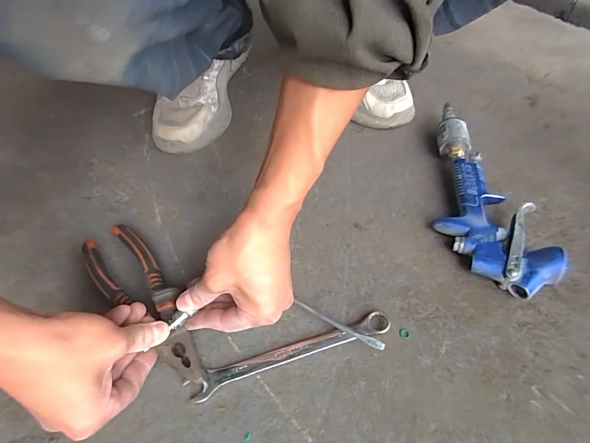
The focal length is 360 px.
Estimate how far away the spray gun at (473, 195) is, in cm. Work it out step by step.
Edges: (438, 128), (562, 278)
Actual size parallel to the image plane ≈ 22.7 cm
Size in the image = √((562 − 438)² + (278 − 128)²) = 195 px
Depth = focal length × actual size ÷ size in the image = 360 × 22.7 ÷ 195 = 41.9 cm
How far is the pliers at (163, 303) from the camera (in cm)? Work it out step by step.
Edges: (91, 238), (194, 383)
Actual size parallel to the image plane ≈ 17.0 cm
Size in the image = √((194 − 91)² + (383 − 238)²) = 178 px
Depth = focal length × actual size ÷ size in the image = 360 × 17.0 ÷ 178 = 34.4 cm
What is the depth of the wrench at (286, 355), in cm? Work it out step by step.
Edges: (190, 398), (391, 323)
Actual size parallel to the image plane ≈ 18.7 cm
Size in the image = √((391 − 190)² + (398 − 323)²) = 215 px
Depth = focal length × actual size ÷ size in the image = 360 × 18.7 ÷ 215 = 31.3 cm
